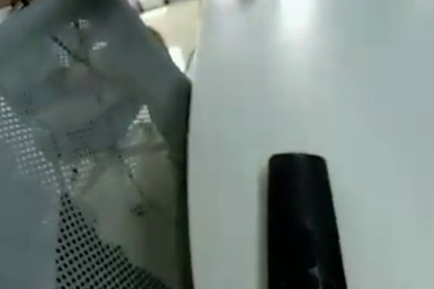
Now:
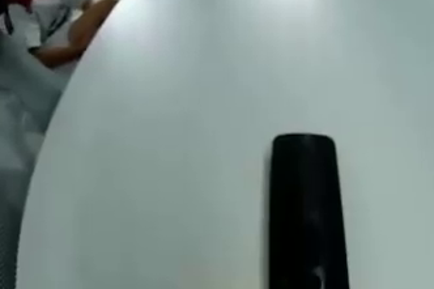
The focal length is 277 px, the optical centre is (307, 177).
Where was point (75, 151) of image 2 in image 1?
[261, 131]
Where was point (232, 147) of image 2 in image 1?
[432, 132]
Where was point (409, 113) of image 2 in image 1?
out of view
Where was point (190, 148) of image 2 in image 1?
[403, 131]
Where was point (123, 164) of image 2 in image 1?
[344, 141]
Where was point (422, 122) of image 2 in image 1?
out of view
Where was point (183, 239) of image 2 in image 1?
out of view
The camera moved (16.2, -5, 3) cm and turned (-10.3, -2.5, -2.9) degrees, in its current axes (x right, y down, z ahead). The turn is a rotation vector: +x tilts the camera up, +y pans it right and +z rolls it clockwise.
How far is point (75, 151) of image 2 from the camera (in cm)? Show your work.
In image 1: (261, 131)
Lens distortion: too large to triangulate
Estimated depth ~ 16.2 cm
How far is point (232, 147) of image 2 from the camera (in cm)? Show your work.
In image 1: (432, 132)
Lens distortion: too large to triangulate
Estimated depth ~ 16.5 cm
